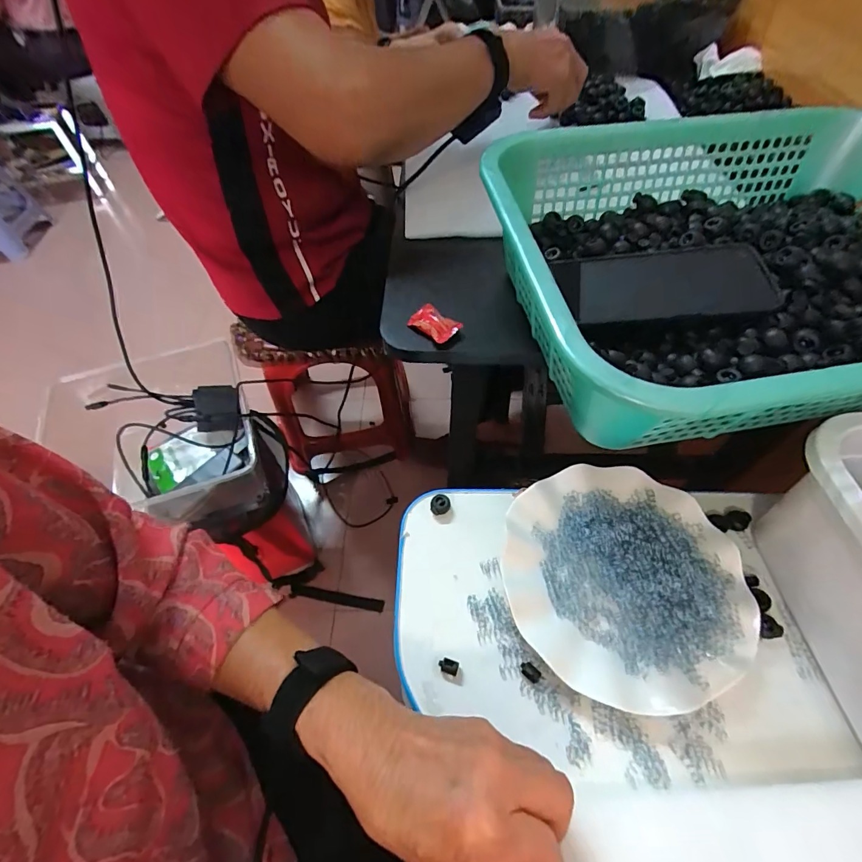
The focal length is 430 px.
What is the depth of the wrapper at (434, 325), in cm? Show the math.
Opposite edges: (414, 313), (454, 337)
Physical size ≈ 4.1 cm
Size in the image = √((454 - 414)² + (337 - 313)²) = 47 px
Depth = focal length × physical size / size in the image = 430 × 4.1 / 47 = 37.5 cm
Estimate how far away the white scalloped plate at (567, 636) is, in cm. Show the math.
Opposite edges: (505, 593), (753, 594)
Physical size ≈ 19.8 cm
Size in the image = √((753 - 505)² + (594 - 593)²) = 248 px
Depth = focal length × physical size / size in the image = 430 × 19.8 / 248 = 34.3 cm
